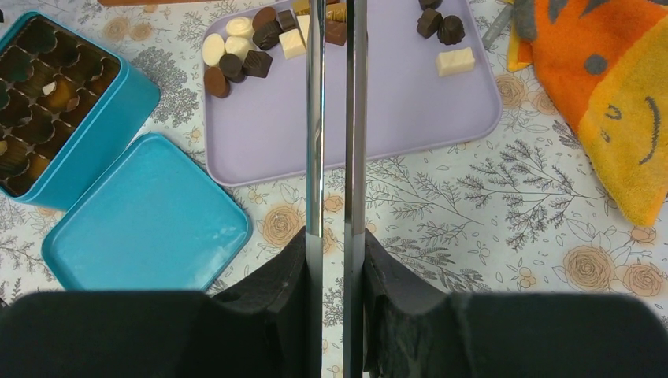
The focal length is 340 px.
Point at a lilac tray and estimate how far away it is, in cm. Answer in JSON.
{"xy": [432, 112], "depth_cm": 34.6}
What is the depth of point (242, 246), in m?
0.343
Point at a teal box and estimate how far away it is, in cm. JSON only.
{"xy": [116, 116], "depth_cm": 37.2}
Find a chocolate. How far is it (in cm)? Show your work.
Pixel: (450, 29)
Edge pixels: (438, 29), (463, 29)
Apparent span = 463 - 438 = 25 px
Actual span ≈ 2.6 cm
Depth = focal length · actual span / apparent span = 340 · 2.6 / 25 = 35.4 cm
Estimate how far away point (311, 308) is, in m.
0.105
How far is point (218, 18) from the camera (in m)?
0.425
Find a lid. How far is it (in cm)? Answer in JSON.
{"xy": [151, 234], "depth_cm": 36.3}
